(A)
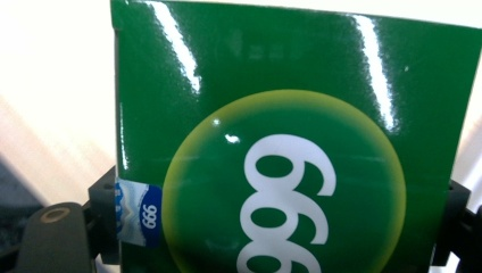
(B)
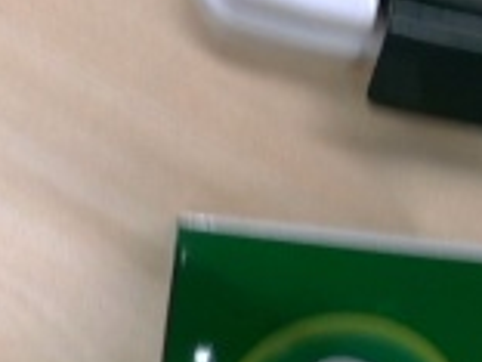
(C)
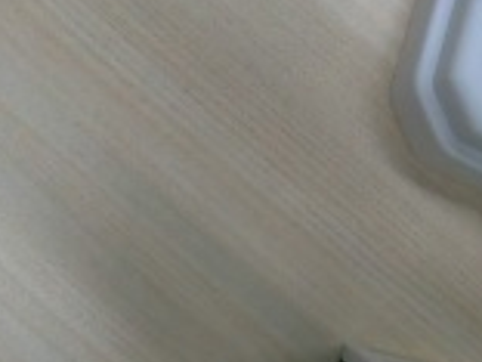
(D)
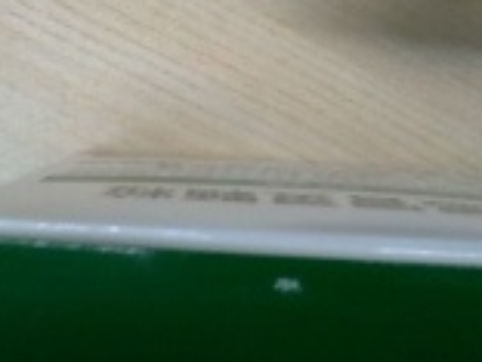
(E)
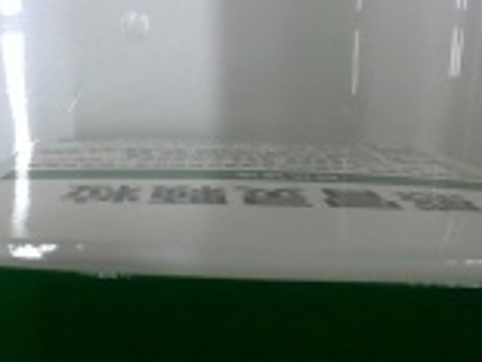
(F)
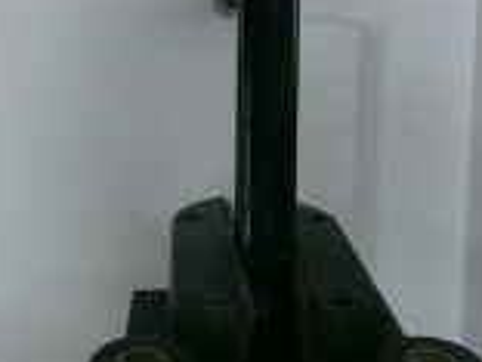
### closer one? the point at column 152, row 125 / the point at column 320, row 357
point at column 320, row 357

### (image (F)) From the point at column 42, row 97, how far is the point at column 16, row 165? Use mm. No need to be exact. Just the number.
19

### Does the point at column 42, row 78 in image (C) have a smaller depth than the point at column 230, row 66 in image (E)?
no

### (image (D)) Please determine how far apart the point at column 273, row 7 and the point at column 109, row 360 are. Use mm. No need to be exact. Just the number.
89

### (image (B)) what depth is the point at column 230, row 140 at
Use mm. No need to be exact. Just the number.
211

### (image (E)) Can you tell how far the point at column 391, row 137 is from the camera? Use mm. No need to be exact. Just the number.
159

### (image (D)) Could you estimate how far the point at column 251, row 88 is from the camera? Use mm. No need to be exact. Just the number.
134

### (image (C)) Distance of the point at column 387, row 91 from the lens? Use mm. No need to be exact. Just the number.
196

